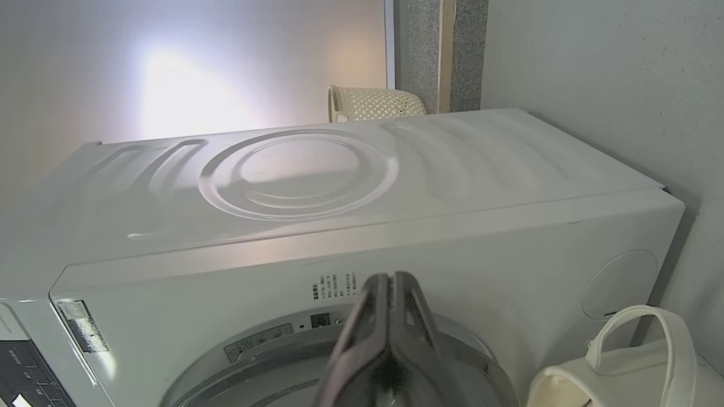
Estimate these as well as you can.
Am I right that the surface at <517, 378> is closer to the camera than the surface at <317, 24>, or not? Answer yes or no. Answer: yes
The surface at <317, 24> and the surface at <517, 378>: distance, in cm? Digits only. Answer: 105.1
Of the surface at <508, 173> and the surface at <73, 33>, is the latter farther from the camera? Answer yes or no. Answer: yes
